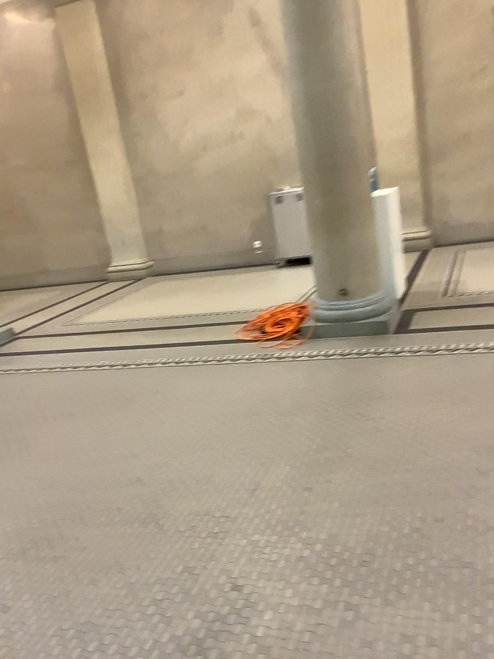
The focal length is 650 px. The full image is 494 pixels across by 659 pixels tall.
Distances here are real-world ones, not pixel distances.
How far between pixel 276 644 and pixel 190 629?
1.02 feet

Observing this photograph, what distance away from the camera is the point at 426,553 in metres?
2.34

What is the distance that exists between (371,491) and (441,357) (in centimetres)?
178

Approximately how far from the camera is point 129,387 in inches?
190

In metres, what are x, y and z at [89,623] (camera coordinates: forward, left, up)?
(2.27, 0.55, -1.03)

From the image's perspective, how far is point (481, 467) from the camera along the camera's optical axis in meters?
2.89

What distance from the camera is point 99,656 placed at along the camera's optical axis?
2098mm

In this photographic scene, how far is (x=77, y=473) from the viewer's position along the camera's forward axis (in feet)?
11.5

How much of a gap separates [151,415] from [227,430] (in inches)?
26.1

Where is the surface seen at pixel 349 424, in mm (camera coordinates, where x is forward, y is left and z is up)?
(3576, -569, -526)

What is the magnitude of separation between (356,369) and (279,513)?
179 centimetres

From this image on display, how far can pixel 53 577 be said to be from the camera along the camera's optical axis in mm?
2578

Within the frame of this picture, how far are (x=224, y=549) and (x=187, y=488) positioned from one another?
2.03 feet

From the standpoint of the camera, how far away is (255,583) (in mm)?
2344

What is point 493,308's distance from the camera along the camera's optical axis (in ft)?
15.8

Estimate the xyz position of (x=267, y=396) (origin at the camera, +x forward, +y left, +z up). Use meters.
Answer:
(4.20, -0.13, -0.44)

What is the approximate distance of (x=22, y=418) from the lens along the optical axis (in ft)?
14.8
